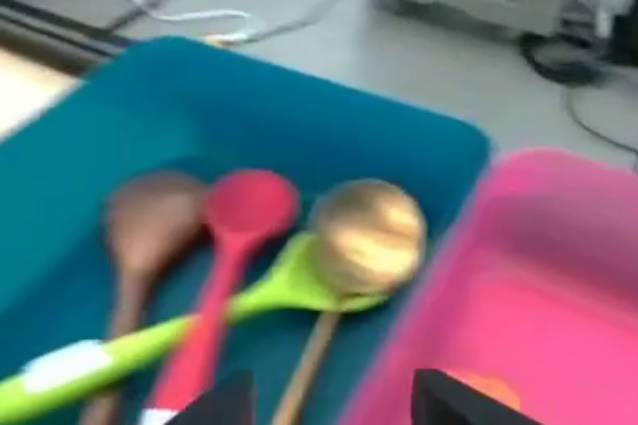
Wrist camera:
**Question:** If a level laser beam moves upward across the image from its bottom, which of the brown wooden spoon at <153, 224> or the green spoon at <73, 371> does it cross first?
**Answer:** the green spoon

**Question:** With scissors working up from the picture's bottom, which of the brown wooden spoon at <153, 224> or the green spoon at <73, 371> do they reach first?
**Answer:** the green spoon

